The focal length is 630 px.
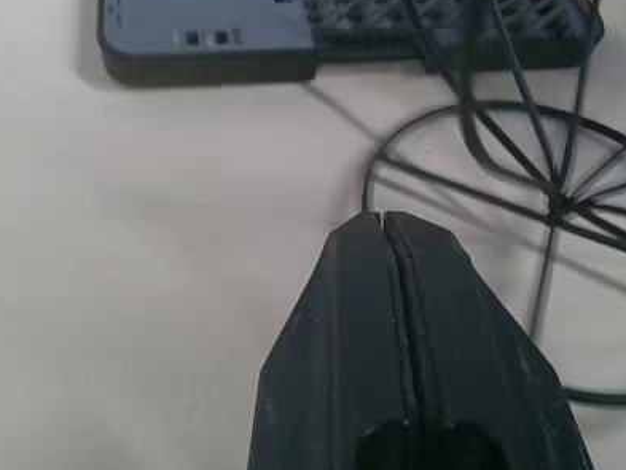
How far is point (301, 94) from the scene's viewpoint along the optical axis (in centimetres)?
23.0

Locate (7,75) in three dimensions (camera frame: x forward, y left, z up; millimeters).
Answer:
(220, 108, 57)

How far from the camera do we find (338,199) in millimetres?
208

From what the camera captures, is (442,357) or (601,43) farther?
(601,43)

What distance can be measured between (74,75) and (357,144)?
10.5 cm

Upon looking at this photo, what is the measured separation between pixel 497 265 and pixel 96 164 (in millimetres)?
133

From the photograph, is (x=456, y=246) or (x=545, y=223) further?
(x=545, y=223)

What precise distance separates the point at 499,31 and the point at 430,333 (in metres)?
0.200

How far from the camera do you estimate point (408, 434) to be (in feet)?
0.196

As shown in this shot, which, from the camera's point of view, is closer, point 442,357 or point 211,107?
point 442,357

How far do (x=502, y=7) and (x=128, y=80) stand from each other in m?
0.149

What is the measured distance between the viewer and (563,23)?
245 millimetres

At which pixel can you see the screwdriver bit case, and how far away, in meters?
(348, 5), 0.235 meters

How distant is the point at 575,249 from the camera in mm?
205

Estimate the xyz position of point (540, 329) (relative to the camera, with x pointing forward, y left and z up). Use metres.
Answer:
(0.190, -0.068, -0.028)

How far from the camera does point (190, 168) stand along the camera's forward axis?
208 millimetres

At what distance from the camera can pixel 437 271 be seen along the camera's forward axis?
0.248 feet

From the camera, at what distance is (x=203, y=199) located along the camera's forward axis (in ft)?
0.661
